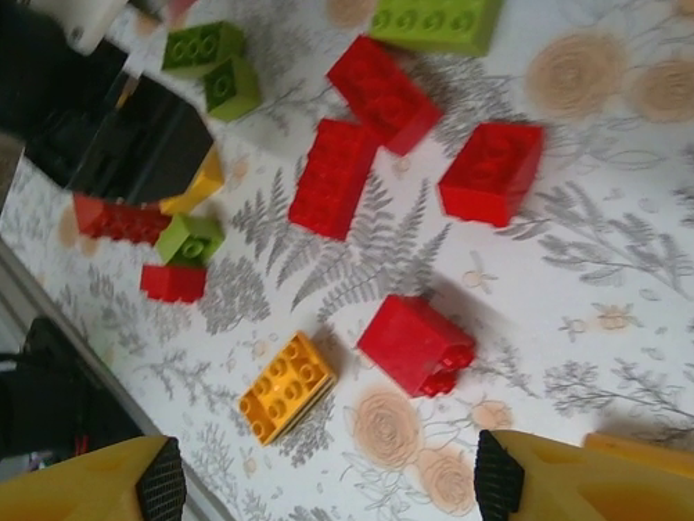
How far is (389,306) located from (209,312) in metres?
0.162

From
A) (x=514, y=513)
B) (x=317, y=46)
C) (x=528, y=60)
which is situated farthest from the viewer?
(x=317, y=46)

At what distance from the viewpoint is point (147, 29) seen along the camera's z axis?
449 millimetres

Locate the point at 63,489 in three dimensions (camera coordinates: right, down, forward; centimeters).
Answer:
(-3.7, 3.0, 6.9)

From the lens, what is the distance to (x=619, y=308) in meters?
0.230

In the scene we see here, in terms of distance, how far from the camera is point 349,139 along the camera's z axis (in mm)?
294

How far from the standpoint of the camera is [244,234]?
358mm

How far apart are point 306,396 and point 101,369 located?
0.227 meters

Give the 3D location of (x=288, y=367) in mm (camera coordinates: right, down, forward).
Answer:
(-33, 60, 301)

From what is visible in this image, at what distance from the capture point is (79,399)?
42.0cm

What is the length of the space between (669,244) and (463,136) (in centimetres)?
10.6

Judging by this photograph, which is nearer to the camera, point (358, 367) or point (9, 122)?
point (9, 122)

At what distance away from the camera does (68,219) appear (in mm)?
489

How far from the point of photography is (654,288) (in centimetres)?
22.4

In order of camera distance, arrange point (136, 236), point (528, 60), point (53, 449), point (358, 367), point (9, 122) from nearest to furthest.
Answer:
point (9, 122) < point (528, 60) < point (358, 367) < point (136, 236) < point (53, 449)

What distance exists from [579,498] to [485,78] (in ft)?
0.793

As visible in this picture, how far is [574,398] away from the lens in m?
0.237

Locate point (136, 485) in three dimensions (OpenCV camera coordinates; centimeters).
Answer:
(-2.8, 3.0, 7.1)

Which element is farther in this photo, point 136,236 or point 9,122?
point 136,236

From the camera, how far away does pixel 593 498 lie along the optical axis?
71mm

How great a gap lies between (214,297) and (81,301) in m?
0.171

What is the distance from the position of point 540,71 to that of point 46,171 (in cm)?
23.2

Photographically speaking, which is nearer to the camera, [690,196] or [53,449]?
[690,196]
